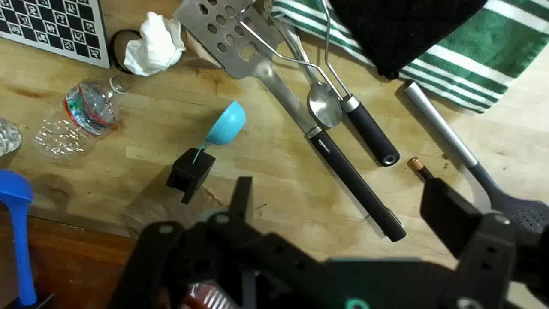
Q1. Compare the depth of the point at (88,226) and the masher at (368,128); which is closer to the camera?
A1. The masher at (368,128) sits closer.

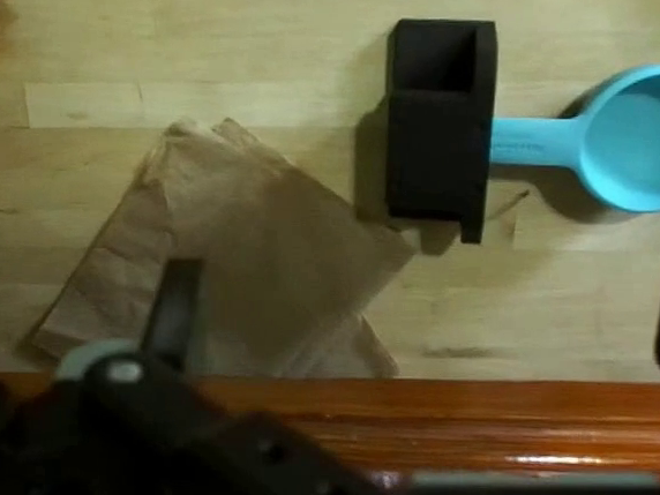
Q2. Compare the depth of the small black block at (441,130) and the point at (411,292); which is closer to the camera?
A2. The small black block at (441,130) sits closer.

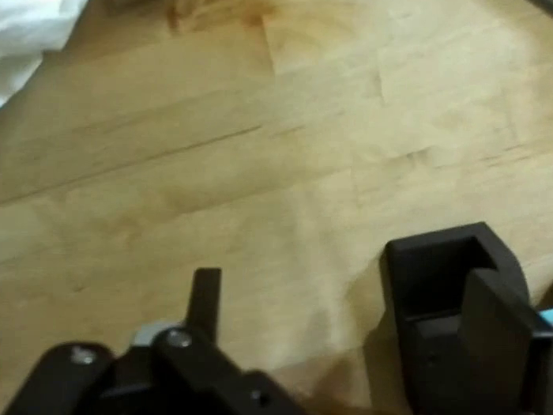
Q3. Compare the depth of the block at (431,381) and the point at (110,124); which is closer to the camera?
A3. The point at (110,124) sits closer.

